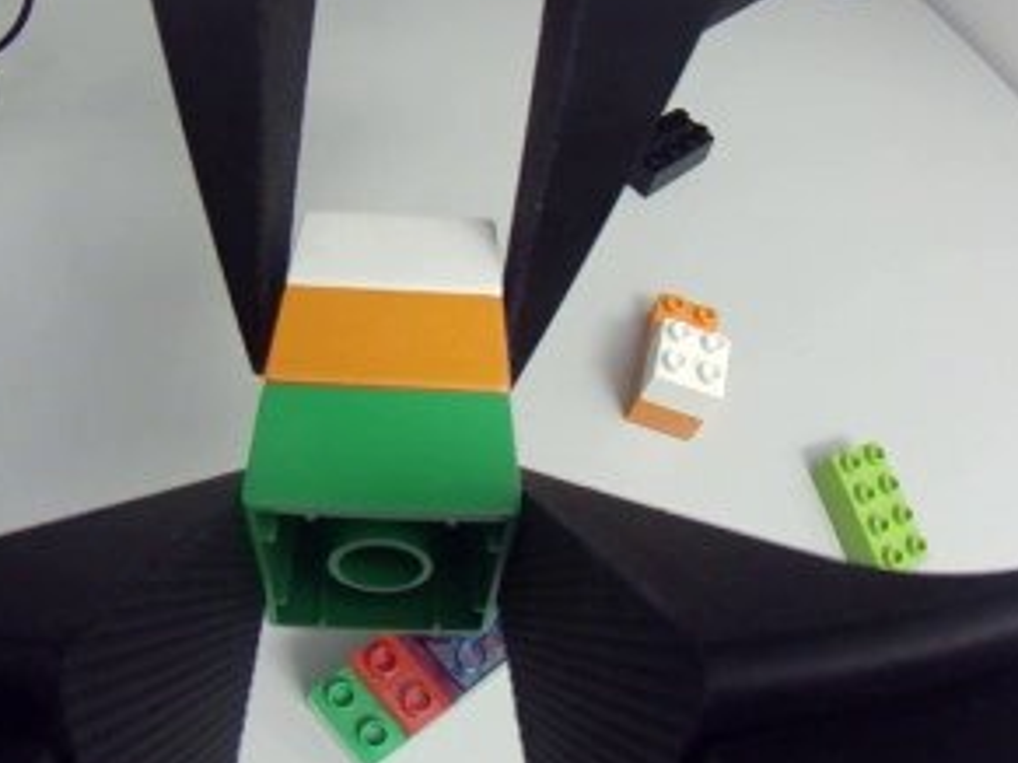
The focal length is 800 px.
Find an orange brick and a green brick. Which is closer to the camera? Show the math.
Orange brick: pixel (379, 337), depth ≈ 10.7 cm
Green brick: pixel (365, 729), depth ≈ 20.9 cm
Depths: 10.7 < 20.9
Answer: orange brick
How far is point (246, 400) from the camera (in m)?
0.329
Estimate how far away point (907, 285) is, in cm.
40.4
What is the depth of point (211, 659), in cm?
6.8
